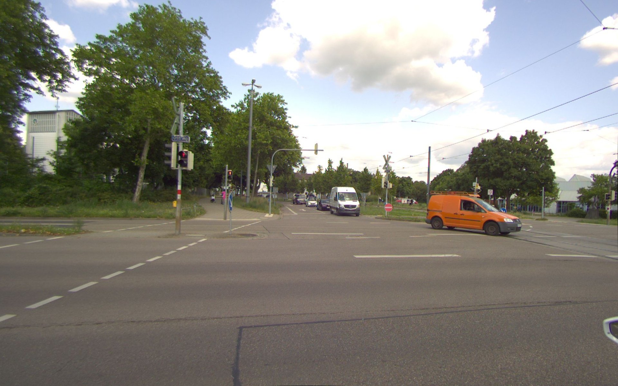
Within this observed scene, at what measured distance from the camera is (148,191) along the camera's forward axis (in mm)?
28454

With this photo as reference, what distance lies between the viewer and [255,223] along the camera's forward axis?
15.1m

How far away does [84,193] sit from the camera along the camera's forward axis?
24.0m

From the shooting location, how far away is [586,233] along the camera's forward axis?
15732mm

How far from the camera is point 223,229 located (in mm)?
12159

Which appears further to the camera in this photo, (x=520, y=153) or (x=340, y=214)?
(x=520, y=153)

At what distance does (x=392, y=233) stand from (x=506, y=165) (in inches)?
1842

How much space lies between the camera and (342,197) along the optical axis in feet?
92.5

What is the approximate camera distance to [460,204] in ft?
54.9

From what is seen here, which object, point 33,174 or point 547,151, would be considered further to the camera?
point 547,151

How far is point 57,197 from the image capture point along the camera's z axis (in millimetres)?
22675

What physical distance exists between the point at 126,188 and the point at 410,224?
962 inches

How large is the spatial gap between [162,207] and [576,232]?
24.5m

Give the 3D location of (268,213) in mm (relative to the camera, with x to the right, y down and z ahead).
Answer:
(-3406, 1343, 25115)

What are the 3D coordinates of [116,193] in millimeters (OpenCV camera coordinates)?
(-16012, -127, 25972)

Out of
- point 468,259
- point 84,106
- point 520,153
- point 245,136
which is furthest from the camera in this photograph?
point 520,153

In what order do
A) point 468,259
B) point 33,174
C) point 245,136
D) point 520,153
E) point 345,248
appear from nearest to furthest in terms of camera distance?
point 468,259 → point 345,248 → point 33,174 → point 245,136 → point 520,153

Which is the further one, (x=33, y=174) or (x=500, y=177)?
(x=500, y=177)

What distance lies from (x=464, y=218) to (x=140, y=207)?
17903mm

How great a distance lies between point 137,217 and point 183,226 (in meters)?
6.03

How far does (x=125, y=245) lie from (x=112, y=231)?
9.06ft

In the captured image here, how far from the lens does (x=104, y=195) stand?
25.0 m

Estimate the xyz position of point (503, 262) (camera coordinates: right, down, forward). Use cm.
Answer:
(446, 150, 735)
